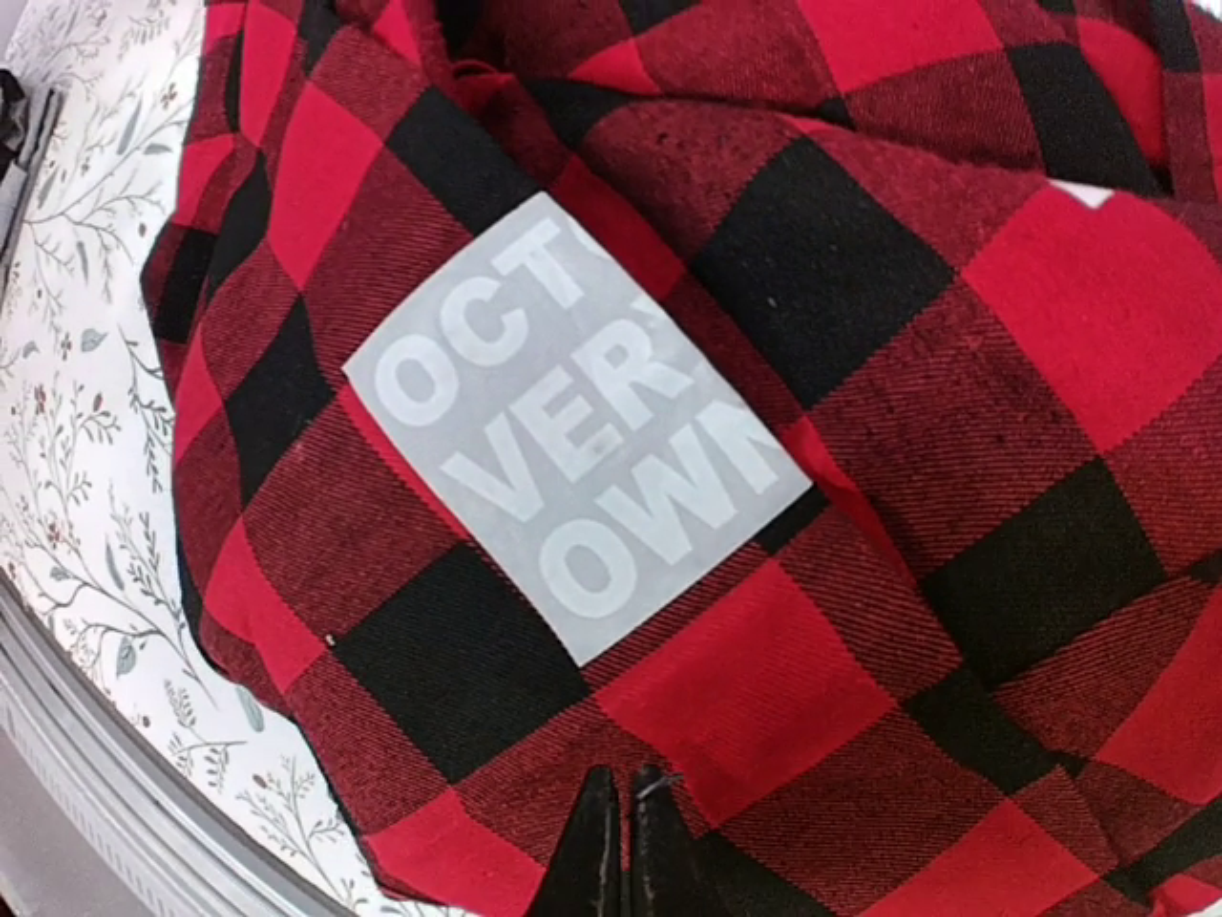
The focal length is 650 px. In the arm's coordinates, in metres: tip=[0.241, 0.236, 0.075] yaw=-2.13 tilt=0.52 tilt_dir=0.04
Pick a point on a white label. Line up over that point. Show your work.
White label: pixel (531, 383)
Spot straight below the gripper: (643, 757)
Gap right in the image ≈ -0.018 m
Gap up in the image ≈ 0.064 m
Image right, in the arm's axes = (cos(yaw), sin(yaw)) = (cos(-2.13), sin(-2.13)) = (-0.531, -0.848)
Image up, in the arm's axes = (-sin(yaw), cos(yaw)) = (0.848, -0.531)
Move = gap right × image right + gap up × image up = -0.018 × (-0.531, -0.848) + 0.064 × (0.848, -0.531) = (0.064, -0.019) m
New position = tip + move = (0.241, 0.236) + (0.064, -0.019) = (0.305, 0.217) m
Length of the move = √(0.064² + (-0.019)²) = 0.067 m
Lined up before the move (within 0.02 m)? 0.067 ≥ 0.02, so no
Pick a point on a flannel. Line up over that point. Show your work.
Flannel: pixel (927, 220)
Spot straight below the gripper: (643, 757)
Gap right in the image ≈ 0.048 m
Gap up in the image ≈ 0.087 m
Image right, in the arm's axes = (cos(yaw), sin(yaw)) = (cos(-2.13), sin(-2.13)) = (-0.531, -0.848)
Image up, in the arm's axes = (-sin(yaw), cos(yaw)) = (0.848, -0.531)
Move = gap right × image right + gap up × image up = 0.048 × (-0.531, -0.848) + 0.087 × (0.848, -0.531) = (0.048, -0.087) m
New position = tip + move = (0.241, 0.236) + (0.048, -0.087) = (0.289, 0.149) m
Length of the move = √(0.048² + (-0.087)²) = 0.099 m
Lined up before the move (within 0.02 m)? 0.099 ≥ 0.02, so no
